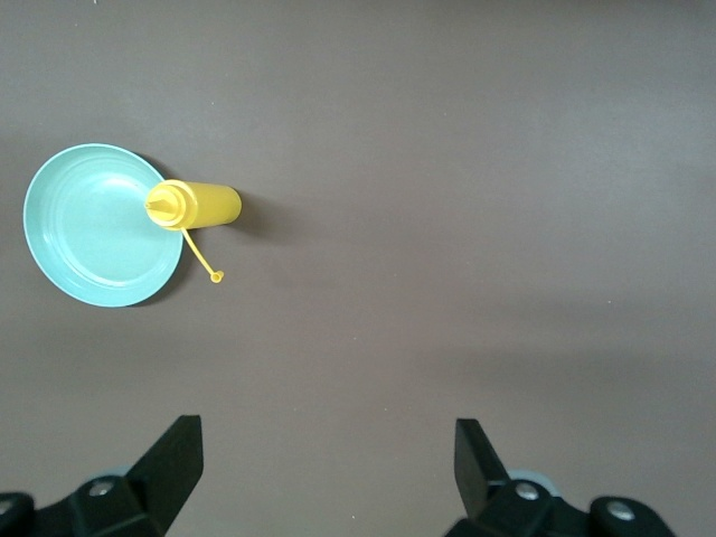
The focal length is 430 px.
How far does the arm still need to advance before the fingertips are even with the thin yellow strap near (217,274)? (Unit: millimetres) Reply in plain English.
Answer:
Ignoring sideways offset, the thin yellow strap near (217,274) is ahead of the fingertips along the tool axis by 261 mm.
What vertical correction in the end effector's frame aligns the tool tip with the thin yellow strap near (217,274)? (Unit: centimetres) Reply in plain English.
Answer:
The TCP, moving up or down in the gripper's own frame to center on the thin yellow strap near (217,274), needs to go 2.6 cm up.
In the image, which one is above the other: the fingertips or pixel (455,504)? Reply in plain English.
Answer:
The fingertips appear above pixel (455,504) in the image.
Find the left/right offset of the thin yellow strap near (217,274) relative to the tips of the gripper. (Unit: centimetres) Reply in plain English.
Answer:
The side-to-side move that centers the gripper on the thin yellow strap near (217,274) is 12.6 cm left.
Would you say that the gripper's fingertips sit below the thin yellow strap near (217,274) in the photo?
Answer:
Yes.
